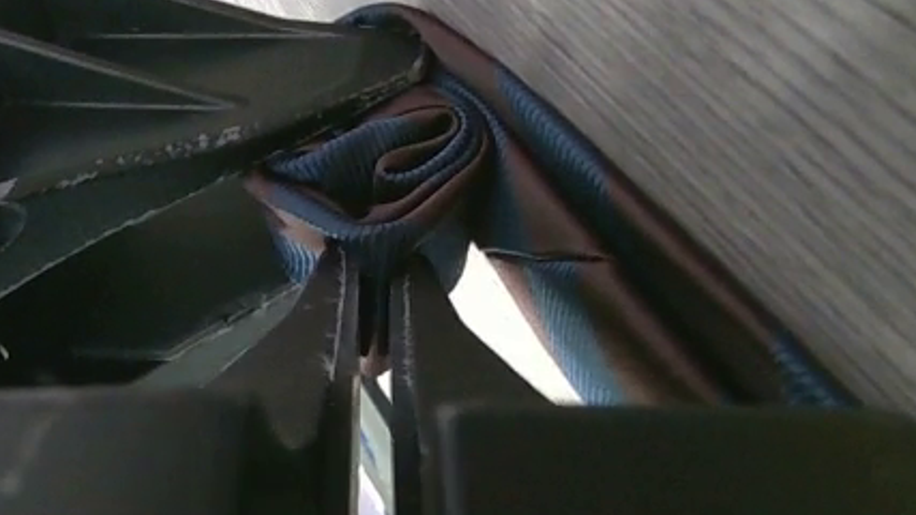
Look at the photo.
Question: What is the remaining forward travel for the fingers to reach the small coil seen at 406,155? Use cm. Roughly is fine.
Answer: 1 cm in the pointing direction.

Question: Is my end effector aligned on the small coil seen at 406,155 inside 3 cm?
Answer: Yep.

